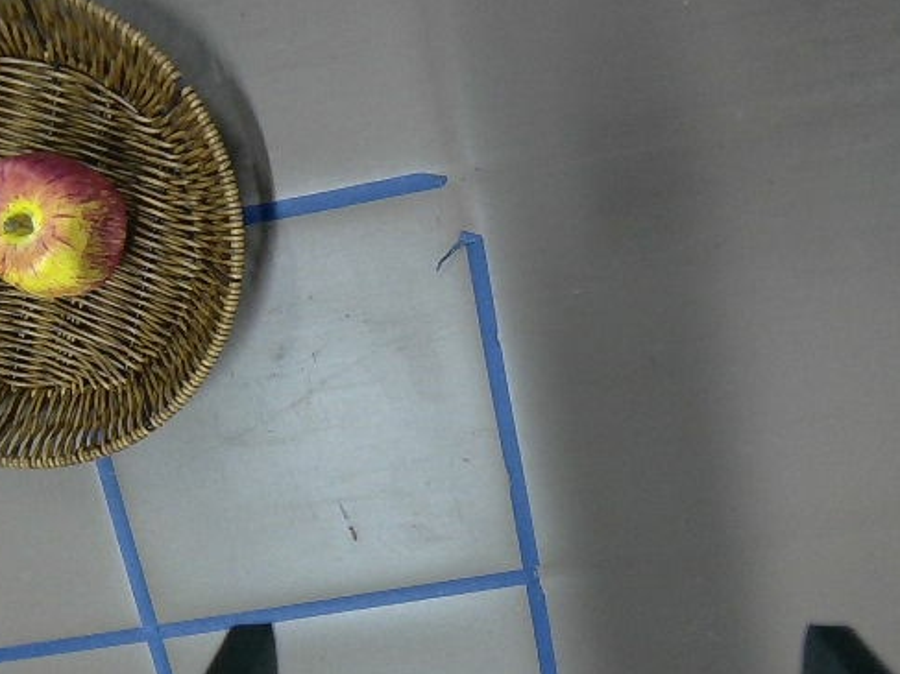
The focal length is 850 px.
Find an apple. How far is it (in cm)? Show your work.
Pixel: (45, 215)
Opposite edges: (45, 152), (45, 296)
Size in pixels = 296 - 152 = 144 px
Physical size ≈ 6.8 cm
Distance = focal length * physical size / size in pixels = 850 * 6.8 / 144 = 40.1 cm
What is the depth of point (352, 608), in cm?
51.3
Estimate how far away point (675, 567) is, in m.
0.500
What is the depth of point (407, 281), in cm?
46.9
